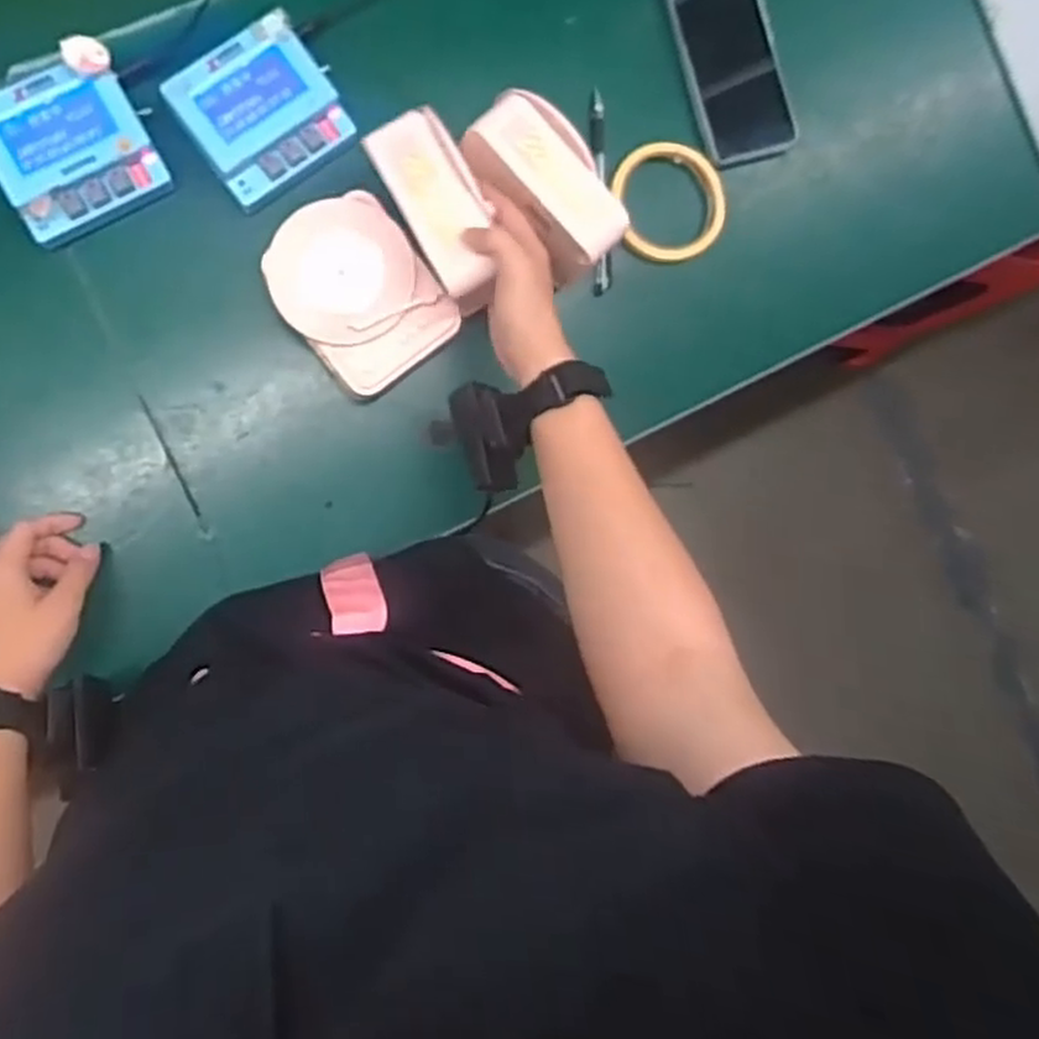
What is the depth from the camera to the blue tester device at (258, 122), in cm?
62.6
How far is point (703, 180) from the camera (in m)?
0.689
